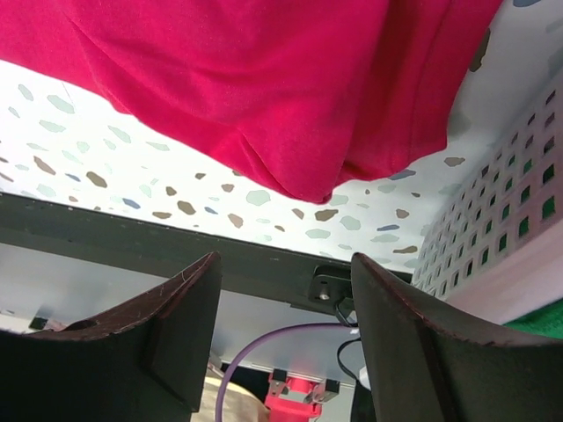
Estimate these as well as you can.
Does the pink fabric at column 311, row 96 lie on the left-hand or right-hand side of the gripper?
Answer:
right
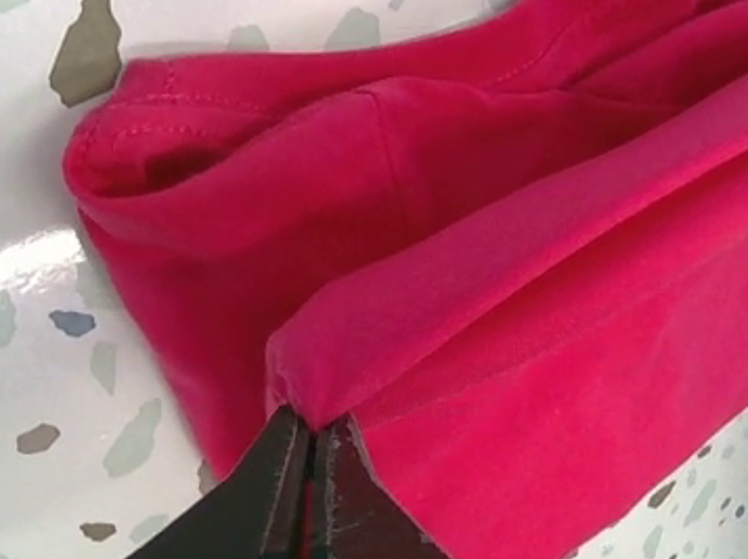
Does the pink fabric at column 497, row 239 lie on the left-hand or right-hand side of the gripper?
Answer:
right
